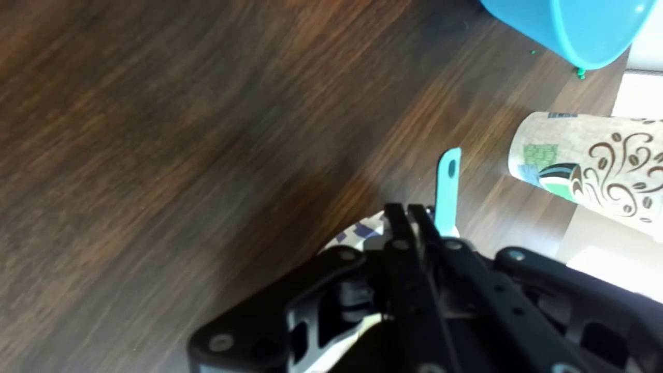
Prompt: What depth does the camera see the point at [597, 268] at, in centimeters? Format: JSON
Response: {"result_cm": 124.0}

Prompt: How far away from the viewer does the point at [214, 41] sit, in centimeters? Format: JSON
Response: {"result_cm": 14.8}

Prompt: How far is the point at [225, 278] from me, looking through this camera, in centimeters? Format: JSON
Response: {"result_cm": 18.7}

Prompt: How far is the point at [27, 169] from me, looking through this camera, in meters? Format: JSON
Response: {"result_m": 0.125}

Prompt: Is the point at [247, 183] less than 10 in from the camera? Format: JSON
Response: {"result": true}

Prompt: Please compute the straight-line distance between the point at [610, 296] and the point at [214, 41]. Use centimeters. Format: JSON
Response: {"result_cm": 15.4}

